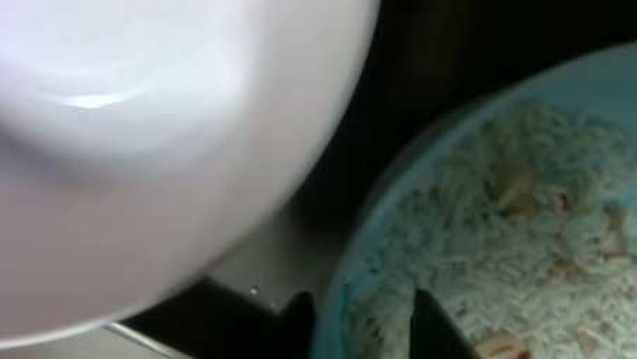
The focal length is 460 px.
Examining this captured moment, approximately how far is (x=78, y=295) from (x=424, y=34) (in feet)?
0.298

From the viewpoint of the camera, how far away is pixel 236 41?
0.103 meters

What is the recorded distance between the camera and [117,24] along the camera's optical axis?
0.102 m

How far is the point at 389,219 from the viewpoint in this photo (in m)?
0.104

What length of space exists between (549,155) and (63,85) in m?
0.111

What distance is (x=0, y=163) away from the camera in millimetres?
105

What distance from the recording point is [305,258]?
0.399 feet

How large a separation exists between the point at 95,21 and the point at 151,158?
31 mm

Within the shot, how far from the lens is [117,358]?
0.128 metres

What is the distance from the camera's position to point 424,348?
7.0cm

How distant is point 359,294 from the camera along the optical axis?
106 millimetres

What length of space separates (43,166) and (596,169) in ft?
0.416

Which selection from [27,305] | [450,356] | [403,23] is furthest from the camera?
[403,23]

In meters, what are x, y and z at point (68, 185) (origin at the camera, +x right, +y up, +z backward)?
(-0.055, -0.001, -0.107)

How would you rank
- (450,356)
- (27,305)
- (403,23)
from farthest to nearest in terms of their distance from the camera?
(403,23) > (27,305) > (450,356)

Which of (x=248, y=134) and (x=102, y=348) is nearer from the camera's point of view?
(x=248, y=134)

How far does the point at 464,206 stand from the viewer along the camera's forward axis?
0.104 m

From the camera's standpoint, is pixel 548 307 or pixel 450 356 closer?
pixel 450 356

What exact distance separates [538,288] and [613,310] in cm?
2.2

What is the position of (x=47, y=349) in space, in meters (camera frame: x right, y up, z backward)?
(-0.070, -0.044, -0.126)

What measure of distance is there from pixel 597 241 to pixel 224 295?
9.5cm

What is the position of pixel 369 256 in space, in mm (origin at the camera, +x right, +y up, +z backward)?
(12, -17, -105)
